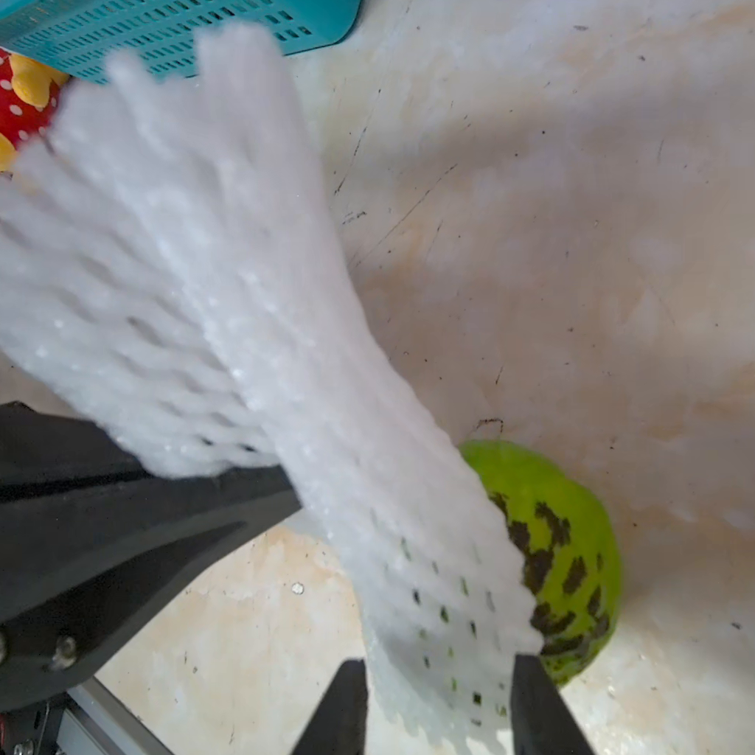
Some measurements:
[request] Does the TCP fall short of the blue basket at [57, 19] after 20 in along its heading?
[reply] No
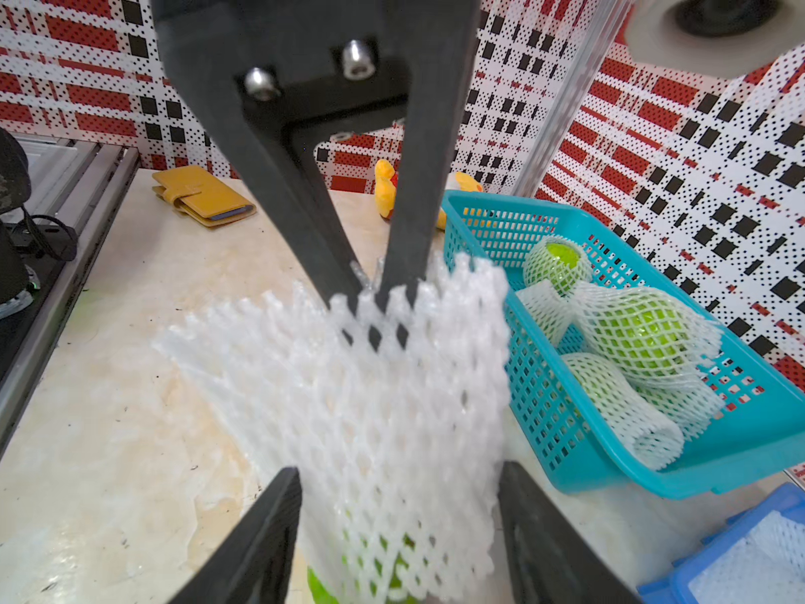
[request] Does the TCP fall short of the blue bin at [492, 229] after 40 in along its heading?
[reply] No
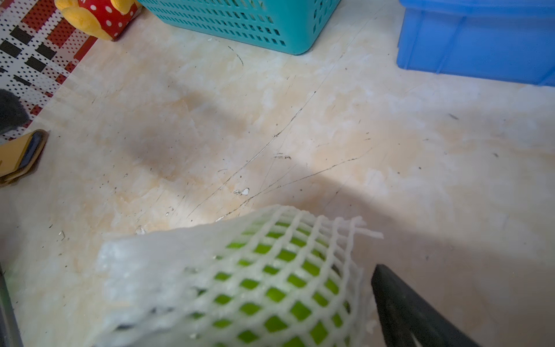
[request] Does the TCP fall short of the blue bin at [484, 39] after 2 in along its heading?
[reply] Yes
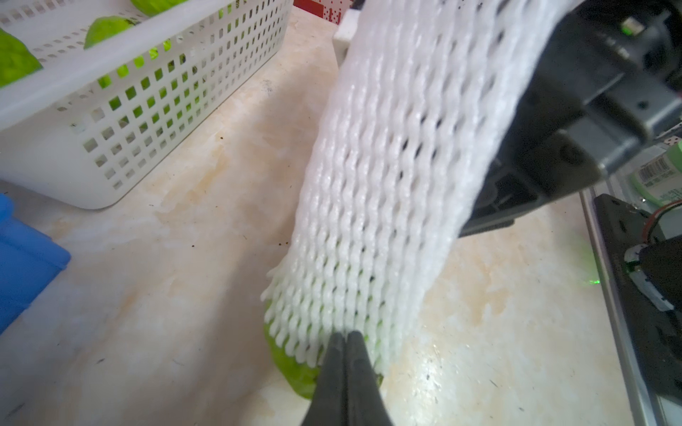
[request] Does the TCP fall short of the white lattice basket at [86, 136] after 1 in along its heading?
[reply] Yes
